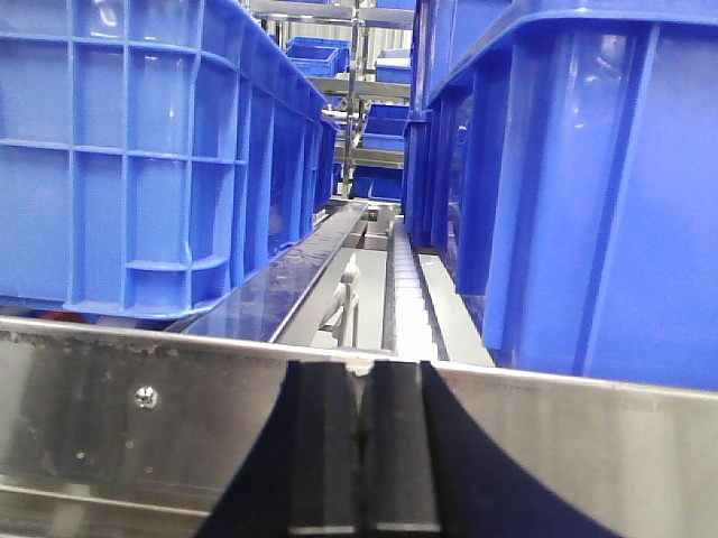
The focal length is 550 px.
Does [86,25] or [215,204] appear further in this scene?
[215,204]

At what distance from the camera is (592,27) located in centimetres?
20.3

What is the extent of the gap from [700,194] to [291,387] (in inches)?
7.09

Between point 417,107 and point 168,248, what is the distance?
0.578 metres

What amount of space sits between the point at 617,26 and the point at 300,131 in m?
0.399

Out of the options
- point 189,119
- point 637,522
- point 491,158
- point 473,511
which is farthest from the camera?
point 491,158

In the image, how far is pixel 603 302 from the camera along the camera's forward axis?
0.730 ft

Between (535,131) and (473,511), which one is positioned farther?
(535,131)

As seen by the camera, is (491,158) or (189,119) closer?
(189,119)

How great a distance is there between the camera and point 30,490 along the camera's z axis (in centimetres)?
22.3

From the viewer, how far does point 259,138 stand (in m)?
0.380

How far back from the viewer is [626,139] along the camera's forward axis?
0.680 ft

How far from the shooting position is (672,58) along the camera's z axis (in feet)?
0.669

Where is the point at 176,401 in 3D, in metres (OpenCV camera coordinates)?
(-0.070, 0.058, 0.213)

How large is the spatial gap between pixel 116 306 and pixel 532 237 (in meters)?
0.202

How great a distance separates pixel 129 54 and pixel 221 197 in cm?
8.7

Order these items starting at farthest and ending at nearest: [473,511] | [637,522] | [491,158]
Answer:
[491,158] → [637,522] → [473,511]

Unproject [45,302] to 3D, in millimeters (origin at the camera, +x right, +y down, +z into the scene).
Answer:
(-158, 26, 279)

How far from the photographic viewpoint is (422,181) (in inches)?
27.16

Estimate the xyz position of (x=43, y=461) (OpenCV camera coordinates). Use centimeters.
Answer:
(-12.5, 8.3, 21.8)

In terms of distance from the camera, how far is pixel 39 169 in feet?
0.861

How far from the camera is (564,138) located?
0.201m

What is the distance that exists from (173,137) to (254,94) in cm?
9.4
